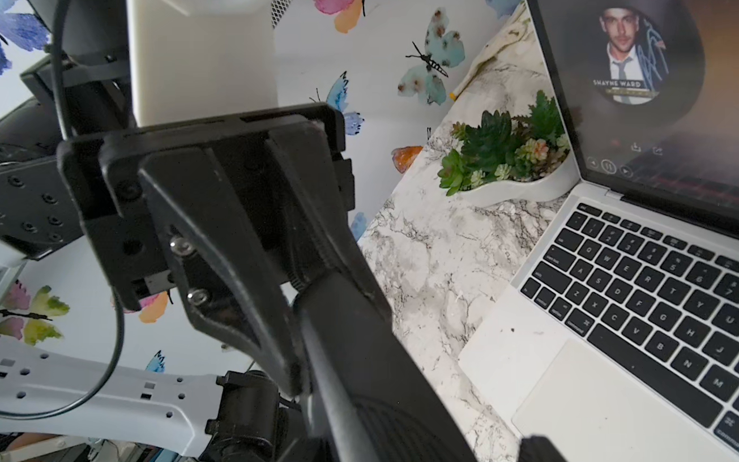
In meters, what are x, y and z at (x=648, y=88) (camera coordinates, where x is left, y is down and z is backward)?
(-0.185, -0.088, -0.236)

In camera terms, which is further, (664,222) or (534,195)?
(534,195)

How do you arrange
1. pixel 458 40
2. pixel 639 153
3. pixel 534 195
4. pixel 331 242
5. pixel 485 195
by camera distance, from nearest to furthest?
pixel 331 242 → pixel 639 153 → pixel 534 195 → pixel 485 195 → pixel 458 40

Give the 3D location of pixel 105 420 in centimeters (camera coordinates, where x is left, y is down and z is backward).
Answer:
(22.8, 15.5, -35.2)

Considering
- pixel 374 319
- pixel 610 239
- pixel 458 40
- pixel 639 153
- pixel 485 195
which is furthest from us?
pixel 458 40

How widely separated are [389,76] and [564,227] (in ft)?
1.395

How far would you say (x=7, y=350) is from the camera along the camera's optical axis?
0.352m

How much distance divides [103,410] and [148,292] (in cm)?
27.3

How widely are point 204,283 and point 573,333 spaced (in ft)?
0.944

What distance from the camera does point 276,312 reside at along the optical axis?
0.097m

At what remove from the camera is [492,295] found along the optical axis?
389 millimetres

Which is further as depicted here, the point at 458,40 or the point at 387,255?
the point at 458,40

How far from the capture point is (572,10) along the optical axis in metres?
0.251

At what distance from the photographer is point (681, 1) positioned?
18.8cm

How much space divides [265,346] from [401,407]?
0.042 metres

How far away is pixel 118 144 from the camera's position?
12.5cm

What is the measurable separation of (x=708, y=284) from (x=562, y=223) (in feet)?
0.432

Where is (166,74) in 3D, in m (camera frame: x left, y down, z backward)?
(0.062, -0.045, -0.127)

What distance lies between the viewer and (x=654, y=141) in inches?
10.11

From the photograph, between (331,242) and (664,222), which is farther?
(664,222)

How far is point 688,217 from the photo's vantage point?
27.2 centimetres

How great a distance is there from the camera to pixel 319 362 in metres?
0.085

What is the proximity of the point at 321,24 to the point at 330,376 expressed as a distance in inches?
24.62
